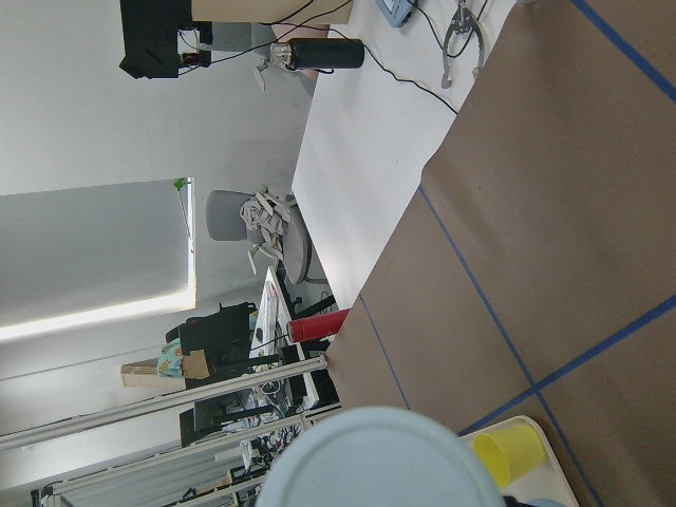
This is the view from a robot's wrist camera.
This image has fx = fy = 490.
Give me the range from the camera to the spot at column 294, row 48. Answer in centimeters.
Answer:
Its depth is about 115.5 cm.
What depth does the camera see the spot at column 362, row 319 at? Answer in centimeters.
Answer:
The spot at column 362, row 319 sits about 122.8 cm away.
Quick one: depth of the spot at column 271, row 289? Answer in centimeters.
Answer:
240.9 cm, roughly.
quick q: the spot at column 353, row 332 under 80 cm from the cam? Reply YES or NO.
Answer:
NO
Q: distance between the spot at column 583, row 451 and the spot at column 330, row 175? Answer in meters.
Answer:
approx 1.076 m
